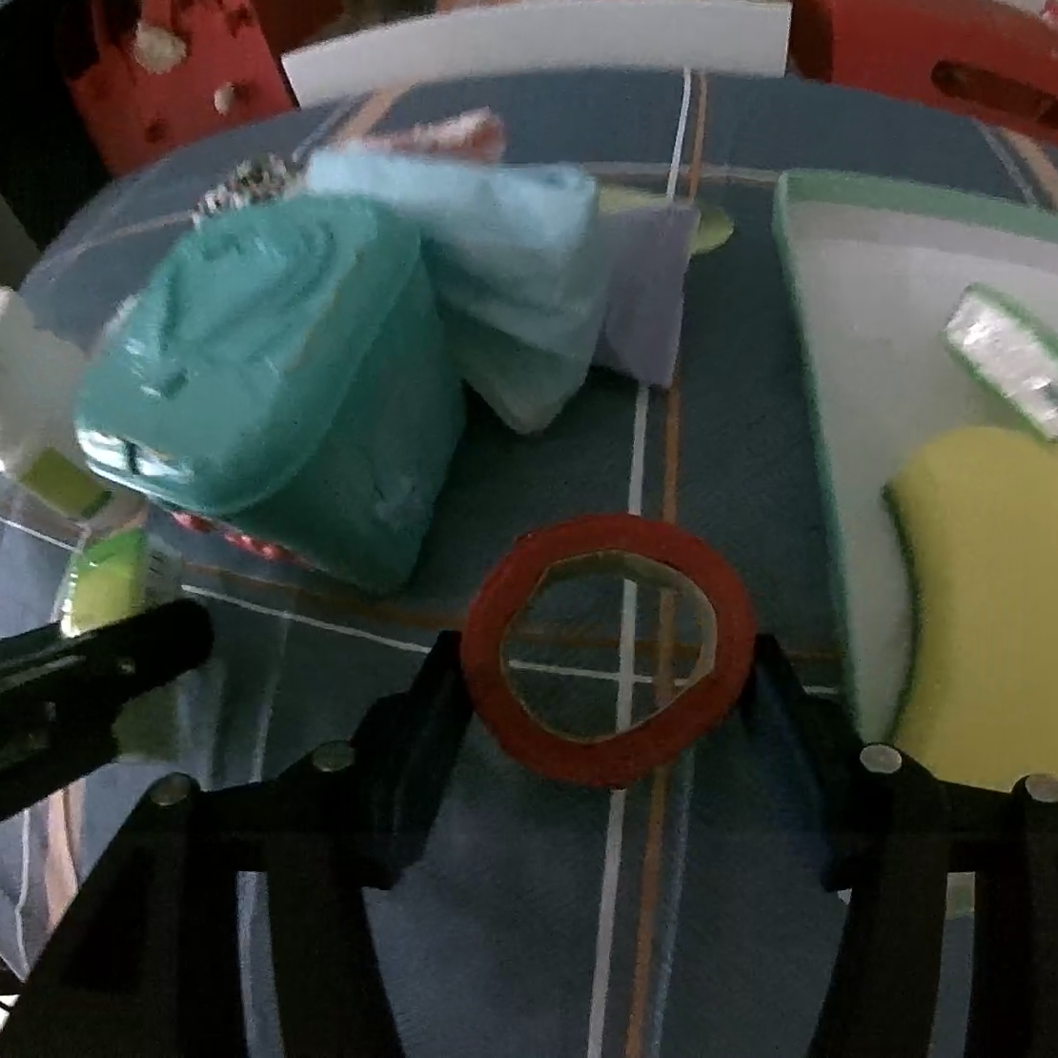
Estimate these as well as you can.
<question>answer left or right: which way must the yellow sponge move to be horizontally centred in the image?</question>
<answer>left</answer>
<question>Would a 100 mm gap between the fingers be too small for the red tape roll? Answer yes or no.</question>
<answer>no</answer>
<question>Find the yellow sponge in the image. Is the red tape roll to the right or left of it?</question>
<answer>left</answer>
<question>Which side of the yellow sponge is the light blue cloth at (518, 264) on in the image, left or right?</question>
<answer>left</answer>
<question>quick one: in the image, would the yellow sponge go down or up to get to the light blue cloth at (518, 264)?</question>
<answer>up</answer>
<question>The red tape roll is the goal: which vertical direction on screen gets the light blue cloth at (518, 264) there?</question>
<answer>down</answer>
